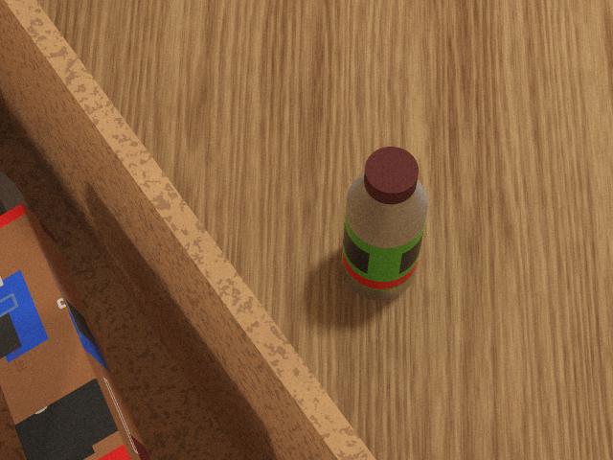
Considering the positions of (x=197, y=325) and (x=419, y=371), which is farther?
(x=419, y=371)

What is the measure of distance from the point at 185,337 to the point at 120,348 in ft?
0.314

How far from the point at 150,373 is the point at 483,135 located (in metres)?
0.273

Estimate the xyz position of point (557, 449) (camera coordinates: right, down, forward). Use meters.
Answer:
(0.150, 0.131, 0.834)

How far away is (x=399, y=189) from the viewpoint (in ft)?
2.533

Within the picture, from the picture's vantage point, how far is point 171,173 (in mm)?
917

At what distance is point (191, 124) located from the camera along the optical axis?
0.935m

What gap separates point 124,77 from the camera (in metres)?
0.951

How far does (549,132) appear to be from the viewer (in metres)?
0.935

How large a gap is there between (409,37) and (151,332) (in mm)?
279

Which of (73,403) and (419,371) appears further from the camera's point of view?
(419,371)

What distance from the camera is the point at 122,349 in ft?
2.812

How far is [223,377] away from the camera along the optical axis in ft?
2.416

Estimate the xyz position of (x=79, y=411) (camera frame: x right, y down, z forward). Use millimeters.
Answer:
(-109, 88, 675)

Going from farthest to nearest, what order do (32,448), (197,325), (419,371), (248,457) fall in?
1. (419,371)
2. (248,457)
3. (197,325)
4. (32,448)

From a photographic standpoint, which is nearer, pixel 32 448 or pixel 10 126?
pixel 32 448

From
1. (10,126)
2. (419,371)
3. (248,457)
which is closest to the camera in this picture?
(248,457)

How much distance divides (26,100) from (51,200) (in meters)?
0.104

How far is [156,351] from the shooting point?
2.811 feet

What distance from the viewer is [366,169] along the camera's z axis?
77.8 cm

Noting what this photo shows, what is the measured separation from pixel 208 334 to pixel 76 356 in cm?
6.8

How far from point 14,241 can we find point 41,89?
8.4 cm

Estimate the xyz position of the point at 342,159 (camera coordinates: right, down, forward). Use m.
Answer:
(0.024, -0.047, 0.924)
